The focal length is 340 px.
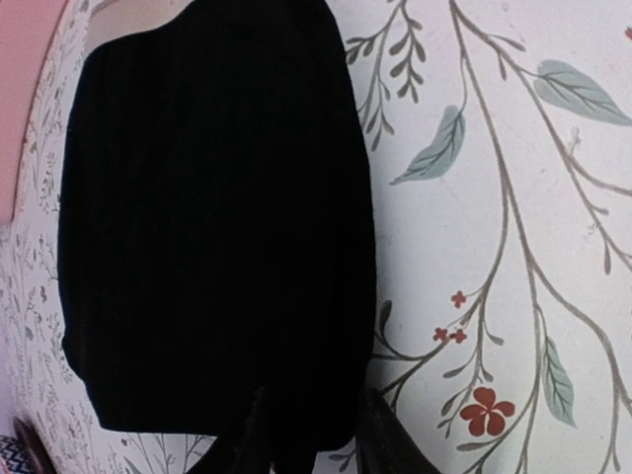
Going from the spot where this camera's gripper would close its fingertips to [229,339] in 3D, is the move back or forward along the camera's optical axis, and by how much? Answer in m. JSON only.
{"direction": "forward", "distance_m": 0.023}

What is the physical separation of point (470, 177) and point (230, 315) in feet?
0.298

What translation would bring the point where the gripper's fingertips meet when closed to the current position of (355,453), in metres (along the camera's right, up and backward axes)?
(0.014, -0.023, -0.002)

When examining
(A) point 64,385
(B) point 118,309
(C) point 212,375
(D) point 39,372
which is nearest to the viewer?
(C) point 212,375

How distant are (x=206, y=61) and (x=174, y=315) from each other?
0.349 ft

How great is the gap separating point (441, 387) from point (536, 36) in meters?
0.106

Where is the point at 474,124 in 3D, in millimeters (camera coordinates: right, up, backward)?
(44, 29, -82)

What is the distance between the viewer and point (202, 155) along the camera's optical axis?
122 mm

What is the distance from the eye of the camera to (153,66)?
0.468ft

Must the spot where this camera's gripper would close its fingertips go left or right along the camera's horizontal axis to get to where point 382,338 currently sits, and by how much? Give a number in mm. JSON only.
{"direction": "right", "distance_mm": 20}

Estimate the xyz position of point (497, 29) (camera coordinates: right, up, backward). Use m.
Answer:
(0.054, 0.060, -0.077)

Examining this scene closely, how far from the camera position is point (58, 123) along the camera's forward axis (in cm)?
20.7

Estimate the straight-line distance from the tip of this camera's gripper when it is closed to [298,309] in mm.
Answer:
30

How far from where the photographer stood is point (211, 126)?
0.120m

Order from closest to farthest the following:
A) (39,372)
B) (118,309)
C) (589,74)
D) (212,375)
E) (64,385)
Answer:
(589,74), (212,375), (118,309), (64,385), (39,372)

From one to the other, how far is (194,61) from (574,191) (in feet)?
0.485

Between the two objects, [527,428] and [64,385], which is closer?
[527,428]

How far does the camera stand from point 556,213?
0.072 metres

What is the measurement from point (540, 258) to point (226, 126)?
0.360 feet

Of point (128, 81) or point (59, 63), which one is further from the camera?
point (59, 63)

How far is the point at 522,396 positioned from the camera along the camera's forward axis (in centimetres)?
7.4

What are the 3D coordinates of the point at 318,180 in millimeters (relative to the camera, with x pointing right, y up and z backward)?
(2, 16, -102)

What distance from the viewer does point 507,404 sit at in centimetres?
7.6

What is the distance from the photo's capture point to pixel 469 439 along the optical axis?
0.262 ft

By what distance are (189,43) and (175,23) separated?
0.078ft

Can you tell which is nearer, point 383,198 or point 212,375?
point 383,198

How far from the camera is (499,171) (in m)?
0.079
